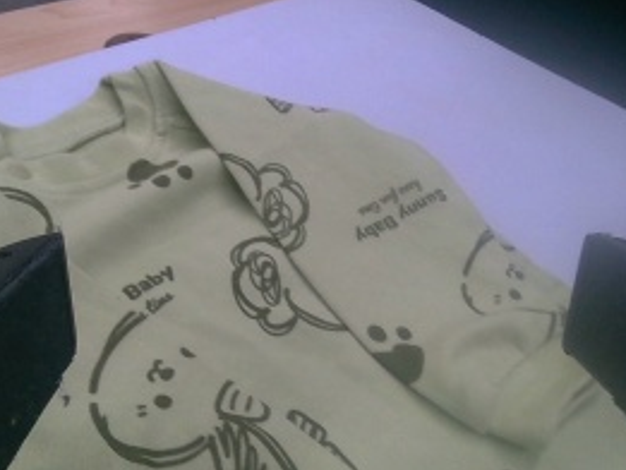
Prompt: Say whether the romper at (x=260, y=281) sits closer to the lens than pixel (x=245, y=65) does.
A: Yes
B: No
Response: A

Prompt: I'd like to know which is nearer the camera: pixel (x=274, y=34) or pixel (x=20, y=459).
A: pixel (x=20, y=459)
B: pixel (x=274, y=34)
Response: A

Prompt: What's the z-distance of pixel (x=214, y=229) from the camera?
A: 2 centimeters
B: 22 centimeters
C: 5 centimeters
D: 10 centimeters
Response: B

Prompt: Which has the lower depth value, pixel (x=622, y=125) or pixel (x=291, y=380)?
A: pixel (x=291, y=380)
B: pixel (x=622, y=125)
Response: A

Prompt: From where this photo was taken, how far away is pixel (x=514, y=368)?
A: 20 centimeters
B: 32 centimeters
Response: A

